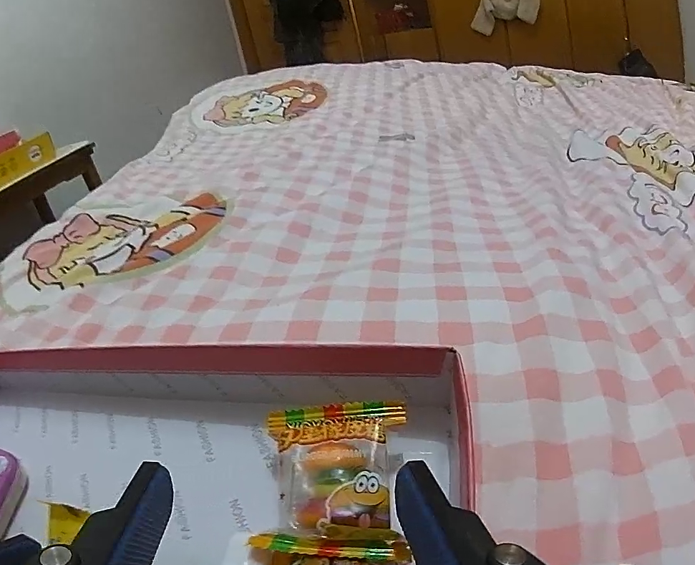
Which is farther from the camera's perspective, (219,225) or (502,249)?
(219,225)

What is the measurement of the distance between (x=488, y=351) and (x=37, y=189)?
1.29 metres

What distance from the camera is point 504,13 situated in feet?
6.71

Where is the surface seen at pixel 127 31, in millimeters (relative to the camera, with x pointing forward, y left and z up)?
(1831, 1067, 1377)

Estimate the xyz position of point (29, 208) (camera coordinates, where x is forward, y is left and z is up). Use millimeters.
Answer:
(1299, 1138, 323)

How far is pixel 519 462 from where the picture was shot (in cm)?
14.5

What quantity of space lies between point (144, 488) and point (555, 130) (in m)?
0.72

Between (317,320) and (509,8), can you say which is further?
(509,8)

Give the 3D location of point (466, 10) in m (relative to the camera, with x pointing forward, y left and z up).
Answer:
(2.153, -0.732, 1.599)

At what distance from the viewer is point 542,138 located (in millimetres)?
592

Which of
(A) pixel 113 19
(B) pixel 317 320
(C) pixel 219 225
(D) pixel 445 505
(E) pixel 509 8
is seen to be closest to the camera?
(D) pixel 445 505

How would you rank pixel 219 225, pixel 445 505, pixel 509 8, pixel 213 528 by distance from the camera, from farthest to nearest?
pixel 509 8 → pixel 219 225 → pixel 213 528 → pixel 445 505

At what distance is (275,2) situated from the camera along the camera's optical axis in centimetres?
260.5

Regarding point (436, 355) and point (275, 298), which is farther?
point (275, 298)

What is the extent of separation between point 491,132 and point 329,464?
1.994 feet

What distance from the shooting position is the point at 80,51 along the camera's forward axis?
1547 mm

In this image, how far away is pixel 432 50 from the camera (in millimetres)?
2426

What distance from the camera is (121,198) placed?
551mm

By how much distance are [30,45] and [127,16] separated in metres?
0.72

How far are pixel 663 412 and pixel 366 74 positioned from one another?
96.1 centimetres

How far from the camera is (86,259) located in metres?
0.41

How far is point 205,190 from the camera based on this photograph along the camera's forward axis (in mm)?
506

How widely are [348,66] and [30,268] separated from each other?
2.968 ft
